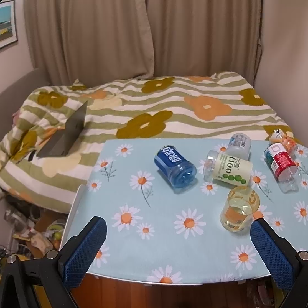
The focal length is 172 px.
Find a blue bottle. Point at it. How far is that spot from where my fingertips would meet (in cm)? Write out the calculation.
Where the fingertips would meet: at (178, 214), depth ~ 13.1 cm
Blue bottle: at (174, 166), depth ~ 36.1 cm
Forward = object depth - fingertip depth = 36.1 - 13.1 = 23.0 cm
Right of the fingertips ~ -0.9 cm
Down from the fingertips ~ -4.2 cm
Straight-line distance = sqrt(forward**2 + right**2 + down**2) = sqrt(23.0**2 + (-0.9)**2 + (-4.2)**2) = 23.4 cm
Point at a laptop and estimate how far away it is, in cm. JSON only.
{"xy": [65, 136], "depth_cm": 67.5}
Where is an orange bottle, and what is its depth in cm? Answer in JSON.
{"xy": [283, 140], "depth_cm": 44.0}
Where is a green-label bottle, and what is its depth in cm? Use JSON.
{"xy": [229, 169], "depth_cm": 36.2}
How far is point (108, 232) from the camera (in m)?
0.320
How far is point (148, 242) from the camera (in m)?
0.310
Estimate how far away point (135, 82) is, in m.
1.273
